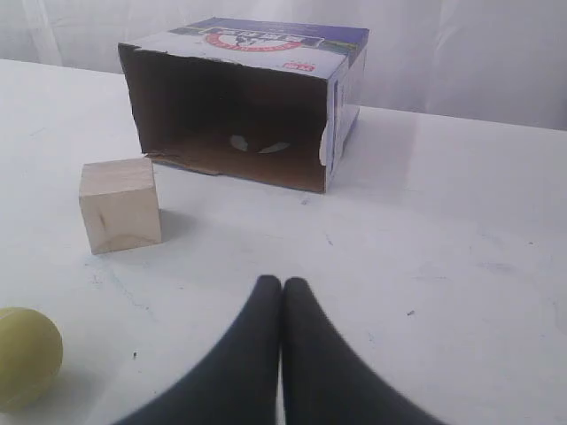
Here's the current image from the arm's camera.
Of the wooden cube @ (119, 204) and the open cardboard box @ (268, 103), the wooden cube is less tall.
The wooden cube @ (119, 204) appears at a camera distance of 37.6 cm.
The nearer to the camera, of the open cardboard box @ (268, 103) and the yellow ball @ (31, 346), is the yellow ball.
